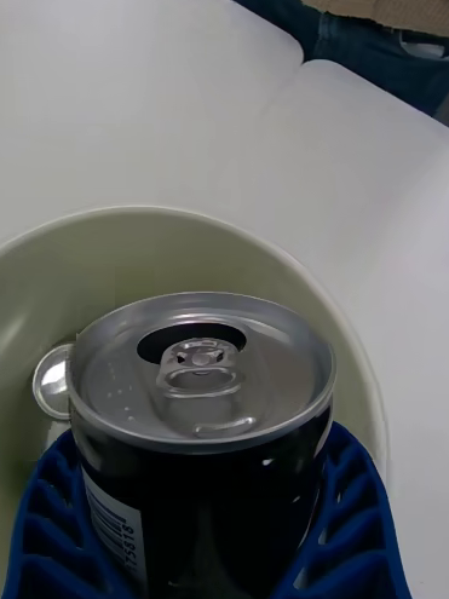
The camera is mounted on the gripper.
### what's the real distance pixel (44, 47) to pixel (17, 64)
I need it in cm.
3.9

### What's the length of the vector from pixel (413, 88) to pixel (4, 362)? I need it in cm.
57.3

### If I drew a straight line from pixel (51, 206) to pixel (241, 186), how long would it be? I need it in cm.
19.8

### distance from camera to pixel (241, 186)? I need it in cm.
50.8

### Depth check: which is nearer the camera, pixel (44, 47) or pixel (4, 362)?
pixel (4, 362)

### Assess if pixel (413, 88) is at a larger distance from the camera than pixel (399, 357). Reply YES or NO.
YES

